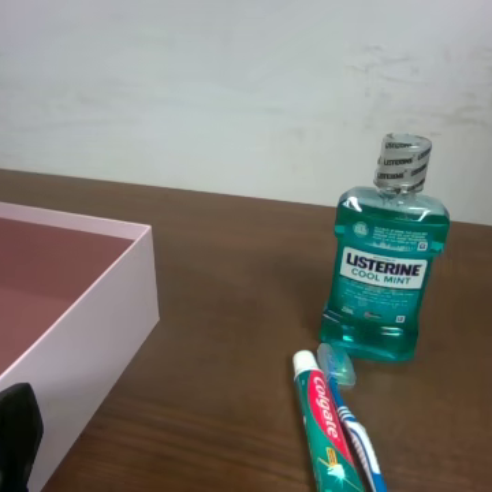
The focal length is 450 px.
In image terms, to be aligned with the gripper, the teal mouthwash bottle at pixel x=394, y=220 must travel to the left.
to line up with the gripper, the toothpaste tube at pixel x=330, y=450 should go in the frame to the left.
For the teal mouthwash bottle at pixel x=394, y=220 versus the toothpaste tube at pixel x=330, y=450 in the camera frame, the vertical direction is up.
